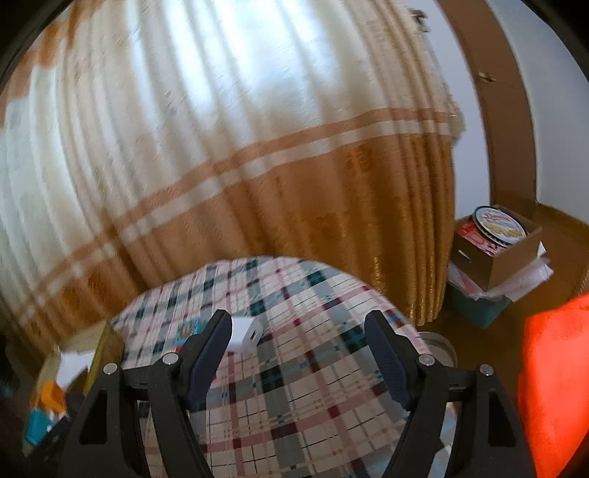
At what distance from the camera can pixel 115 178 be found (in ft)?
1.17

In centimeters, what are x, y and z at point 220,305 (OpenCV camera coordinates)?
(-10.9, 7.5, 30.5)

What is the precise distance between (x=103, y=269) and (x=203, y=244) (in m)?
0.34

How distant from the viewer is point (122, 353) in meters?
0.26

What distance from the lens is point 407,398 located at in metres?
0.06

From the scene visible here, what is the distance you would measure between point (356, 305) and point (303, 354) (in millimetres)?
72

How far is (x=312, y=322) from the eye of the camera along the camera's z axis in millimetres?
222

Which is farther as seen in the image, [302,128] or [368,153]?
[368,153]

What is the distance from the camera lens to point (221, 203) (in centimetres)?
40.2

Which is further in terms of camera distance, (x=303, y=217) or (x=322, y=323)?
(x=303, y=217)

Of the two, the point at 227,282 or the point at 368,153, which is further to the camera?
the point at 368,153

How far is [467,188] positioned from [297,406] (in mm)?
1020

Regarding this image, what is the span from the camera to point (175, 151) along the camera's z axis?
36.1 centimetres

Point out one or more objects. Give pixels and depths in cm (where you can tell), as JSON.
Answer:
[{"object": "round biscuit tin", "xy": [498, 224]}, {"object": "table", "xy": [294, 404], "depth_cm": 14.9}]

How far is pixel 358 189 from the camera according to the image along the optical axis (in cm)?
58.2

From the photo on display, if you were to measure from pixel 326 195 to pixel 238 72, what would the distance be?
0.36 metres

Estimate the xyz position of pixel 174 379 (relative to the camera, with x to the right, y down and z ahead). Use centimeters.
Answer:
(-4.3, 4.5, 6.2)

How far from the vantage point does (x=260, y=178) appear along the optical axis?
1.421 ft
